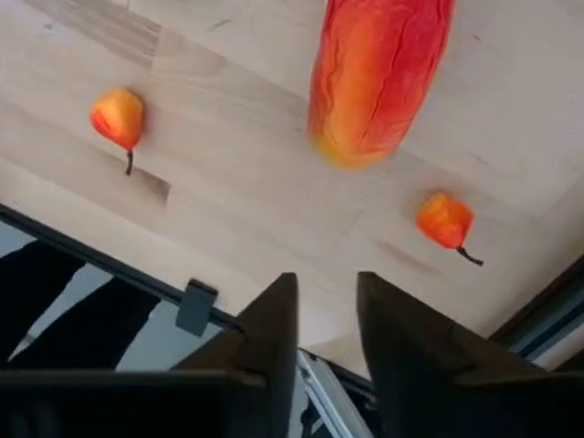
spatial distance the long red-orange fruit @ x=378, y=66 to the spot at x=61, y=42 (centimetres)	19.6
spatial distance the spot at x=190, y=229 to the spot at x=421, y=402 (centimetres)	24.9
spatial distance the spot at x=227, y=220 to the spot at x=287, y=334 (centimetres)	21.5
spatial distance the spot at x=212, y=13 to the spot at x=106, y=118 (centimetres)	8.3
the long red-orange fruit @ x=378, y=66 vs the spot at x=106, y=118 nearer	long red-orange fruit @ x=378, y=66
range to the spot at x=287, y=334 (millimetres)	75
